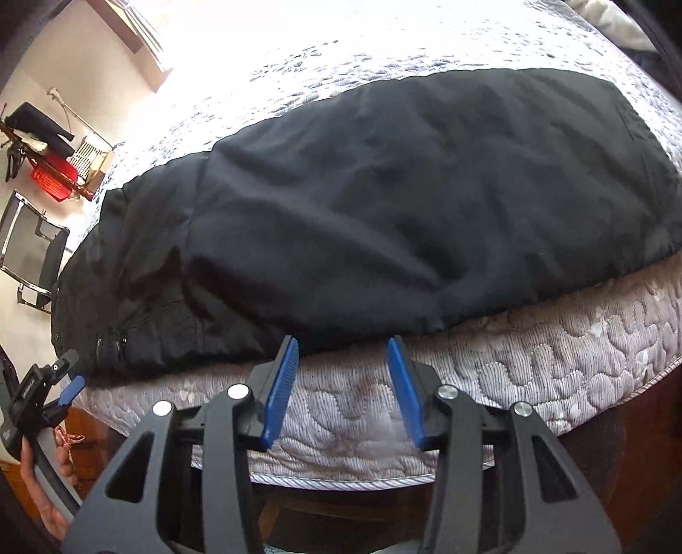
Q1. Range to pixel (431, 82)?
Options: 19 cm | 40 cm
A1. 19 cm

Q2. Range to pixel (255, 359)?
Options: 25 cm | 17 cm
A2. 17 cm

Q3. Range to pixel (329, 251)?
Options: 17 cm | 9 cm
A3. 17 cm

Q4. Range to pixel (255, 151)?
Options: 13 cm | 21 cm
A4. 21 cm

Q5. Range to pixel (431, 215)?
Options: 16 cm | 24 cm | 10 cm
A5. 16 cm

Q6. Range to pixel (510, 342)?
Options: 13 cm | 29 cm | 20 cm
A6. 13 cm

